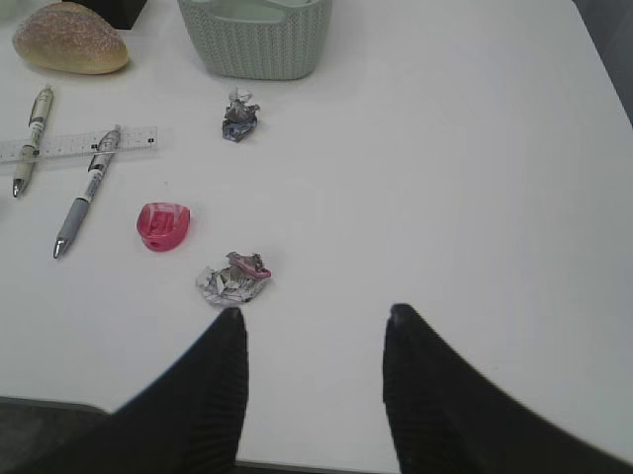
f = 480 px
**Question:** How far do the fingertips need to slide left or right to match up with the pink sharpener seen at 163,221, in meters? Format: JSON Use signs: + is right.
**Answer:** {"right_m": -0.115}

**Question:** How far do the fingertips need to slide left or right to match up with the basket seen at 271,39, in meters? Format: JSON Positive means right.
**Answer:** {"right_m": -0.033}

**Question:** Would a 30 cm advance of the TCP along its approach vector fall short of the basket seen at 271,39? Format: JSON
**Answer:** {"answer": true}

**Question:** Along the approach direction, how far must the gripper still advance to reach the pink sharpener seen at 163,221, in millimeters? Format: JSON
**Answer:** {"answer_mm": 256}

